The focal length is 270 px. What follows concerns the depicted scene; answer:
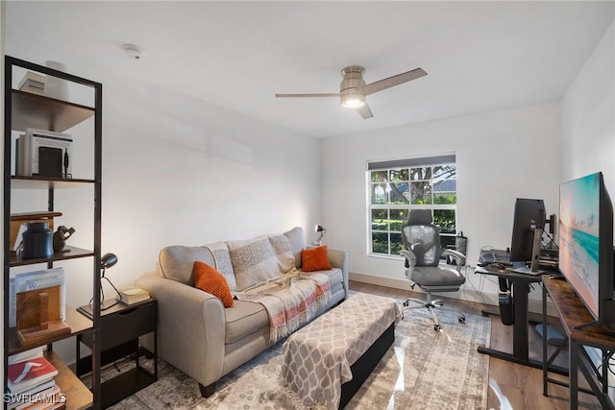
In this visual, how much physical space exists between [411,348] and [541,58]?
2.70 metres

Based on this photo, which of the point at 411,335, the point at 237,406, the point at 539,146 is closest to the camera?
the point at 237,406

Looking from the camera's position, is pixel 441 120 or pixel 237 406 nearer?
pixel 237 406

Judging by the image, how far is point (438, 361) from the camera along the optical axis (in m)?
2.29

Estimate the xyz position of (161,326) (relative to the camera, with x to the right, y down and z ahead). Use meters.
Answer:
(-1.15, 0.96, 2.15)

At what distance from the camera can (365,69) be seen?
93.3 inches

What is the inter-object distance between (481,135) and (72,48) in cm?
437

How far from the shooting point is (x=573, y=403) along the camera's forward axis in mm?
1066

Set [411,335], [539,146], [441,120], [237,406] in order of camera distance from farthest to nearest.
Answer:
1. [441,120]
2. [539,146]
3. [411,335]
4. [237,406]

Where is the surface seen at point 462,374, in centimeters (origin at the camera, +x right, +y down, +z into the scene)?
(120, 132, 211)

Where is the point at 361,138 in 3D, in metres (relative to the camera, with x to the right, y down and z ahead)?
(0.92, -1.12, 4.61)

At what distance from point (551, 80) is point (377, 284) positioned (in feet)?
10.9

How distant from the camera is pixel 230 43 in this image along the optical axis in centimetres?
197

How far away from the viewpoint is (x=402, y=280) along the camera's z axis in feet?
13.8

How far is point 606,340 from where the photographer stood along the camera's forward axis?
107 cm

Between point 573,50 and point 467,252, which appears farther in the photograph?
point 467,252

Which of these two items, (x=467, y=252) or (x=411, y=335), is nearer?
(x=411, y=335)

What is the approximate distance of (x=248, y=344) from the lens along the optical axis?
7.18 ft

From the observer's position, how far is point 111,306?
1.98m

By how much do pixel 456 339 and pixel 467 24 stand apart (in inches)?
105

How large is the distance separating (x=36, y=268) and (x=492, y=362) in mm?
3615

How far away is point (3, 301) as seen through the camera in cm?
111

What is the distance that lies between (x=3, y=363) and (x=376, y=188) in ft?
14.3
